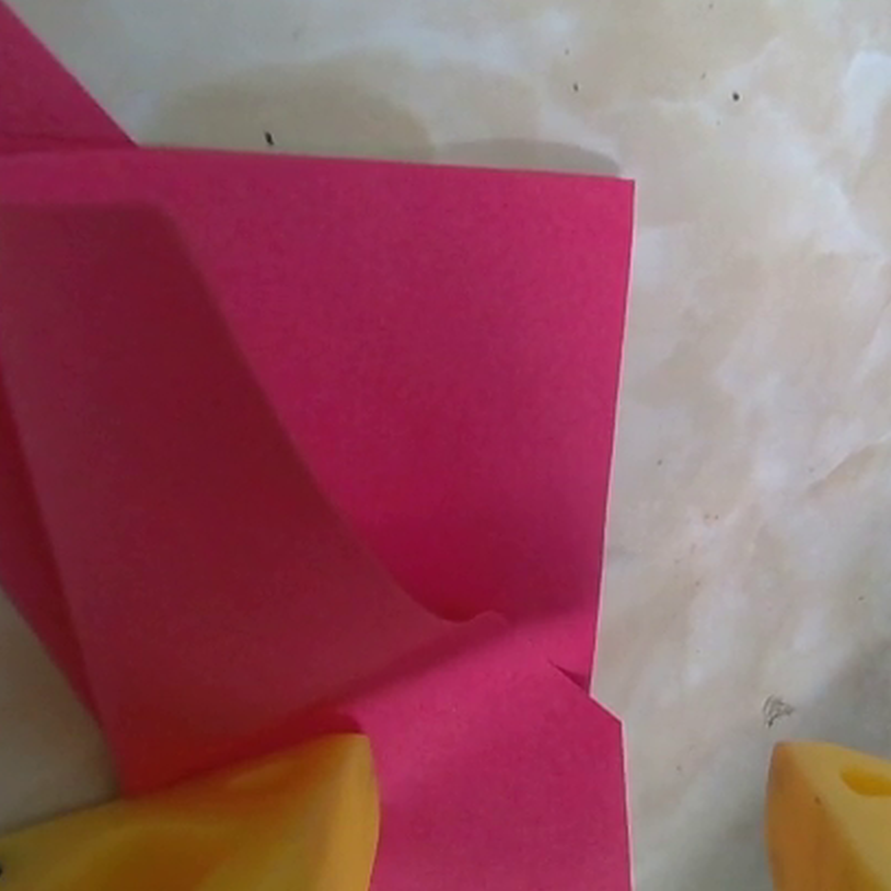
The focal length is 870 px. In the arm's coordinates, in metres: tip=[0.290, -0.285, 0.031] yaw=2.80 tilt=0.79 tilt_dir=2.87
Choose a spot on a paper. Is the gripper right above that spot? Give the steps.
Paper: at (261, 419)
Going straight down, the gripper lands at: (506, 731)
Error right in the picture ≈ -0.022 m
Error up in the picture ≈ 0.044 m
Picture right, in the arm's axes = (cos(yaw), sin(yaw)) = (cos(2.80), sin(2.80)) = (-0.942, 0.335)
Picture up, in the arm's axes = (-sin(yaw), cos(yaw)) = (-0.335, -0.942)
Move = error right × picture right + error up × picture up = -0.022 × (-0.942, 0.335) + 0.044 × (-0.335, -0.942) = (0.006, -0.049) m
Target = tip + move = (0.290, -0.285) + (0.006, -0.049) = (0.296, -0.334) m
Length of the move = √(0.006² + (-0.049)²) = 0.049 m
Lined up (within 0.02 m)? 0.049 ≥ 0.02, so no
